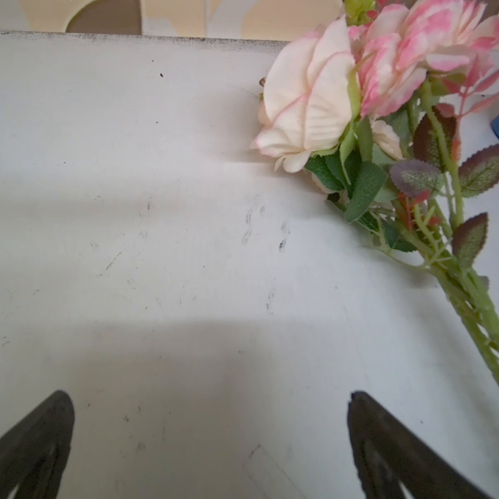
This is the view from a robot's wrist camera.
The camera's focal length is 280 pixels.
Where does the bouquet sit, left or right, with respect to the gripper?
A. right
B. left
A. right
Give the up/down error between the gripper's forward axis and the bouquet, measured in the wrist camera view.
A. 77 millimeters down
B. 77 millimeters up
B. 77 millimeters up
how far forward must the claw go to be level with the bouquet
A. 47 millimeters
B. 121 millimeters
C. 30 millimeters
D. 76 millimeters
B. 121 millimeters
